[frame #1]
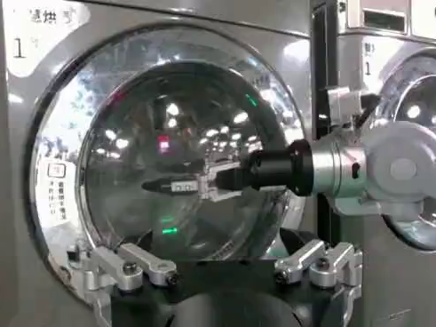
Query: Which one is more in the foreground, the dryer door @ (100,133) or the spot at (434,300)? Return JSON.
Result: {"estimate": "dryer door @ (100,133)"}
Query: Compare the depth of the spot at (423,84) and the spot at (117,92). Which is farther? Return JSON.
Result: {"estimate": "spot at (423,84)"}
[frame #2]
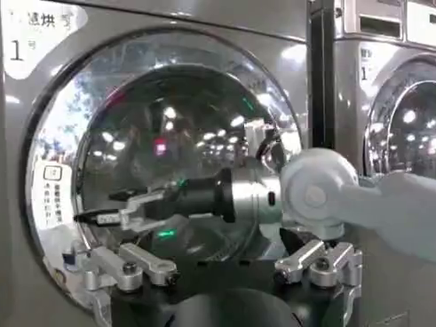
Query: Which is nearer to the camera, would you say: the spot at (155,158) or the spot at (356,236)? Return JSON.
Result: {"estimate": "spot at (155,158)"}
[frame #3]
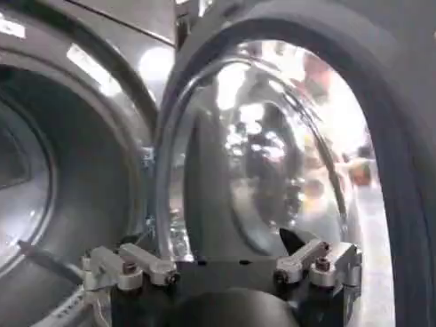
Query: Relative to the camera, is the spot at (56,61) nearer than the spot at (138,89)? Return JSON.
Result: {"estimate": true}
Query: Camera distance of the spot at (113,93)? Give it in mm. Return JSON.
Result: {"estimate_mm": 526}
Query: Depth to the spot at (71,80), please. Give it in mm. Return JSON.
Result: {"estimate_mm": 467}
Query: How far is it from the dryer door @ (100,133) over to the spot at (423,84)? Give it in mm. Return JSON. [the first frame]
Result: {"estimate_mm": 883}
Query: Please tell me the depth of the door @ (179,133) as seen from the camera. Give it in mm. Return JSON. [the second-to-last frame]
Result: {"estimate_mm": 604}
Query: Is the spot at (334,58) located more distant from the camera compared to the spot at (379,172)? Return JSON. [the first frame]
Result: {"estimate": true}
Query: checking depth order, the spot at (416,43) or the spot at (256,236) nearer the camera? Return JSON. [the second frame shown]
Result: {"estimate": "spot at (256,236)"}
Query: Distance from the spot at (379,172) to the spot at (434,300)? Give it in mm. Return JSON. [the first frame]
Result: {"estimate_mm": 802}
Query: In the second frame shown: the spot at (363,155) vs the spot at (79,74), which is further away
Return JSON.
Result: {"estimate": "spot at (363,155)"}
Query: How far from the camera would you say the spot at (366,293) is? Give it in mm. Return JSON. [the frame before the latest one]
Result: {"estimate_mm": 759}
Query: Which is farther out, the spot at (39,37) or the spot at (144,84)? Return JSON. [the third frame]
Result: {"estimate": "spot at (144,84)"}
